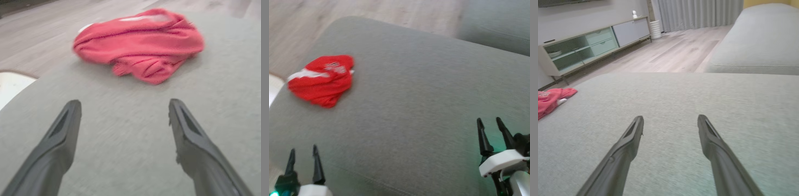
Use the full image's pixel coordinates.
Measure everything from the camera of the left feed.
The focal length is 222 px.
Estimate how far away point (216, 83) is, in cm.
24.9
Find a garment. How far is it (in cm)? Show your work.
Pixel: (142, 42)
Edges: (91, 62), (201, 35)
Span in pixels = √((201 - 91)² + (62 - 35)²) = 113 px
Actual span ≈ 14.3 cm
Distance = focal length · actual span / span in pixels = 222 · 14.3 / 113 = 28.1 cm
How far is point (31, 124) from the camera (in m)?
0.232
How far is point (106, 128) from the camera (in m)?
0.214
